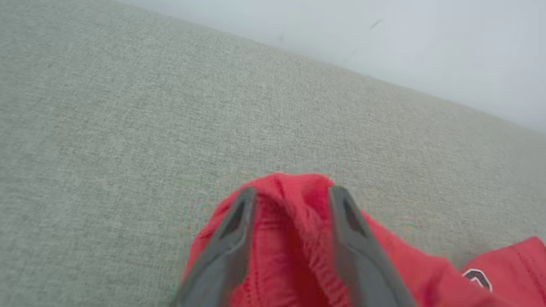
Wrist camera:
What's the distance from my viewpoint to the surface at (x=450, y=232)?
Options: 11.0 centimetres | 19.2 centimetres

19.2 centimetres

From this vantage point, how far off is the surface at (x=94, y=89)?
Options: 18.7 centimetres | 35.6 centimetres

18.7 centimetres

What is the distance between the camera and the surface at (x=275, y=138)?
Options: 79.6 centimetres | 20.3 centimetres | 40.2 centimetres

20.3 centimetres

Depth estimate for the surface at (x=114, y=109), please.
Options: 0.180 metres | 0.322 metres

0.180 metres

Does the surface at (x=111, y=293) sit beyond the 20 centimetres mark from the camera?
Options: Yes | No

No

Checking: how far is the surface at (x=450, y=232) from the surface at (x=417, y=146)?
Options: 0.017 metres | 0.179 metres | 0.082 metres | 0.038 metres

0.082 metres

